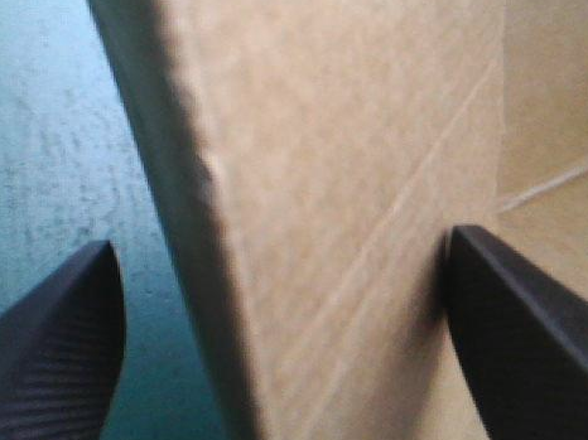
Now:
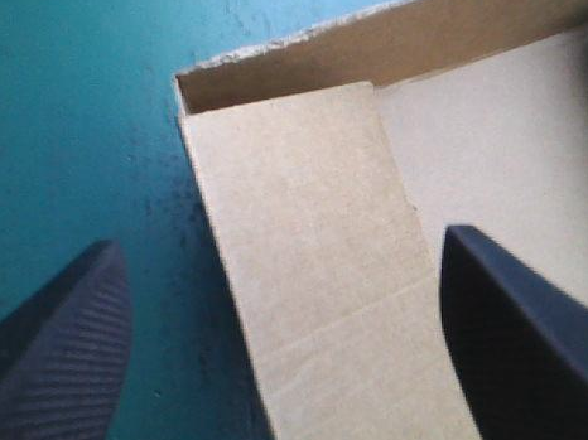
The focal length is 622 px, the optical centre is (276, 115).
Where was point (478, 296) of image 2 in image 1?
on the gripper
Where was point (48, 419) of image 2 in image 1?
on the gripper
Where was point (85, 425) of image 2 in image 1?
on the gripper
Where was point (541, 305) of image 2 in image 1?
on the gripper
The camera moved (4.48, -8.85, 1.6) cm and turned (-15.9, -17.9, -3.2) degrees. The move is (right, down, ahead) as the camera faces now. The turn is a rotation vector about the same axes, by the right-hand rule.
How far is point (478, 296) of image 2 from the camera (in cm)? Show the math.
Match in image 1: it moves with the camera, so can't triangulate
Depth by eye ≈ 9.9 cm
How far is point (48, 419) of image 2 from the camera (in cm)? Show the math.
Match in image 1: it moves with the camera, so can't triangulate
Depth by eye ≈ 8.2 cm
